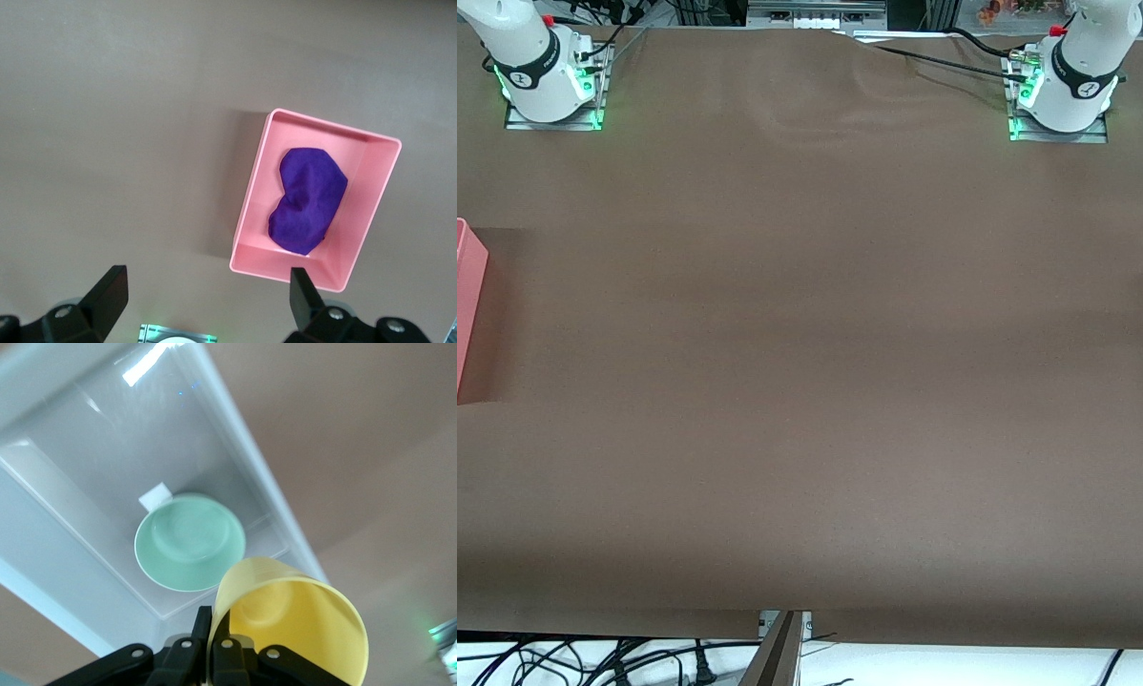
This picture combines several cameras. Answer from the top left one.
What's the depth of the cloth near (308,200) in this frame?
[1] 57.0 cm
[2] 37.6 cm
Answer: 1
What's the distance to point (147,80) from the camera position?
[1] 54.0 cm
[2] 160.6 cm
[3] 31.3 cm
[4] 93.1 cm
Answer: 1
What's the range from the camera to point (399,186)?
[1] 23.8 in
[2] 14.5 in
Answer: 1
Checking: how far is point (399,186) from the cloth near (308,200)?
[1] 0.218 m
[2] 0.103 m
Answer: 1
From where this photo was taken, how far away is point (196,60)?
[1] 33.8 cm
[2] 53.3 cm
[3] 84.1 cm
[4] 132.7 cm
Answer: 2
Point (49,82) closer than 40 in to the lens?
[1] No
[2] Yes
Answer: 2
